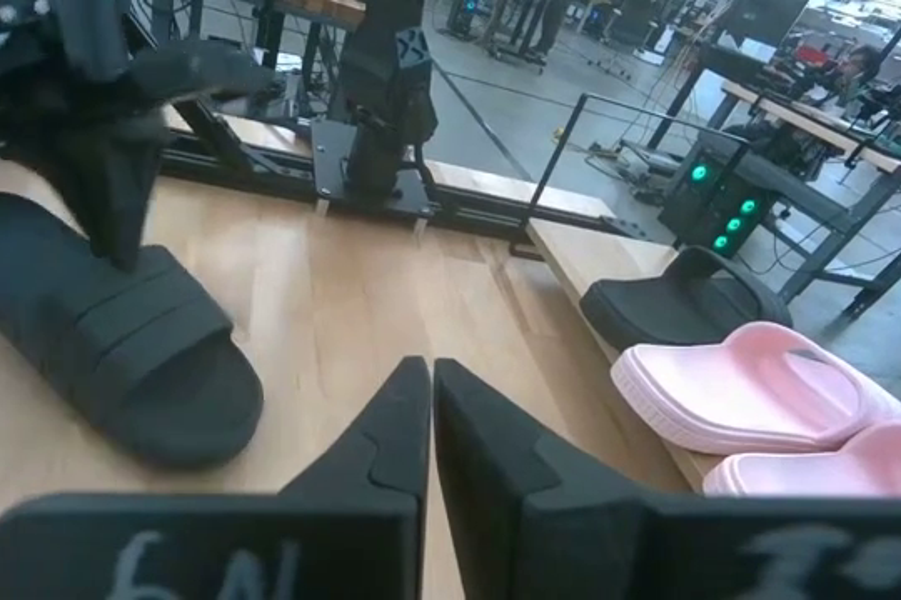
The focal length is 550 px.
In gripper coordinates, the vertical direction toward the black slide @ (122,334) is down.
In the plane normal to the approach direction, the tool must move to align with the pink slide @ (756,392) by 25 cm to the right and 15 cm down.
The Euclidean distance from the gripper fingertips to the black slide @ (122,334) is 22 cm.
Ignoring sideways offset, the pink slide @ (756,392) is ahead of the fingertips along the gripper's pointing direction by 24 cm.
